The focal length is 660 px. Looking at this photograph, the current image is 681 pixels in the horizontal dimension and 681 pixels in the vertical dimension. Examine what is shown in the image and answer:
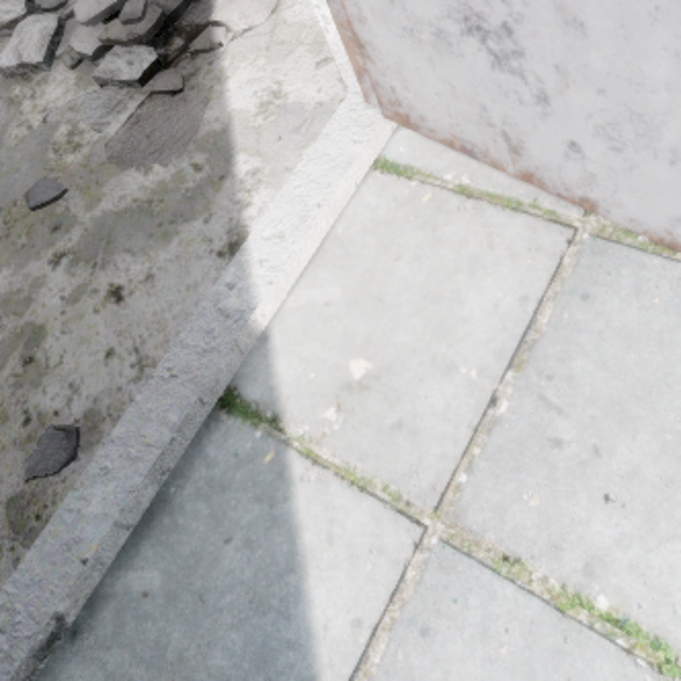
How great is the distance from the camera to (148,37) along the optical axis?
9.15 ft

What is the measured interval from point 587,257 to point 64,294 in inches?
71.7

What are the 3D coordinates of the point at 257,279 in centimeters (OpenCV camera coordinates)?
(-27, -21, 218)

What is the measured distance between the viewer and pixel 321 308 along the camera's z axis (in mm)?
2174

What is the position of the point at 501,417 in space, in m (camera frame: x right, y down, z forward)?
(0.45, 0.20, 1.84)

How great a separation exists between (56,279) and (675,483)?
2.14 metres

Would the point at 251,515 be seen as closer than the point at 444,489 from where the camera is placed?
No

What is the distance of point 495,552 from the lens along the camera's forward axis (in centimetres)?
172

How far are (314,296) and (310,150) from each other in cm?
56

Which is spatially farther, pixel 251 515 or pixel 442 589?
pixel 251 515

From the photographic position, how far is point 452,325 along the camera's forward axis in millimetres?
2000

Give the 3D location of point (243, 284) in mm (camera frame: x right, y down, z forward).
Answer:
(-323, -198, 2190)

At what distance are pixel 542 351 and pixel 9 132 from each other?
2572 millimetres

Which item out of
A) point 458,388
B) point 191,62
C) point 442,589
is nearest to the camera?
point 442,589

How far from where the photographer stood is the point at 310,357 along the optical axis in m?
2.11

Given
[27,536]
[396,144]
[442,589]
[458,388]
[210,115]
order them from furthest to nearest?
[210,115] → [396,144] → [27,536] → [458,388] → [442,589]

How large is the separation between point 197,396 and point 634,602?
1.29m

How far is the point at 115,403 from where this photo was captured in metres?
2.15

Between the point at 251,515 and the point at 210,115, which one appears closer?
the point at 251,515

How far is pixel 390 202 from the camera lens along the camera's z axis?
226 centimetres

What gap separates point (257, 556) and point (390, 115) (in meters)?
1.49

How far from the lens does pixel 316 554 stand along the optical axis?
186 cm

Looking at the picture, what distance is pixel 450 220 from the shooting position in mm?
2155
